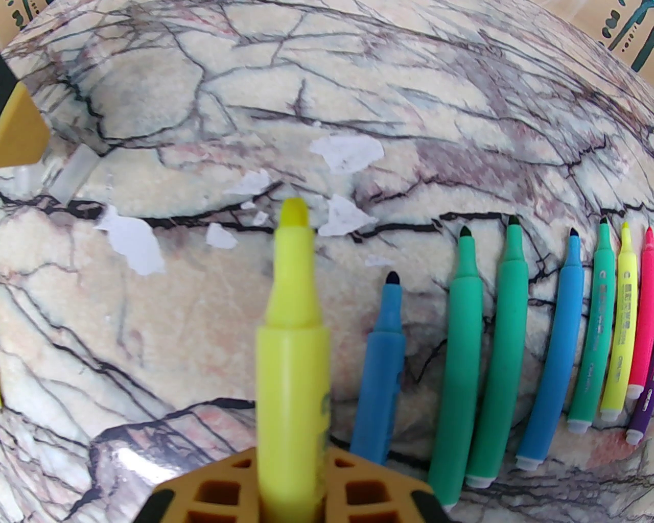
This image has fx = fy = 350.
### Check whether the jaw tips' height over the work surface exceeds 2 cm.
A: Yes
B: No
A

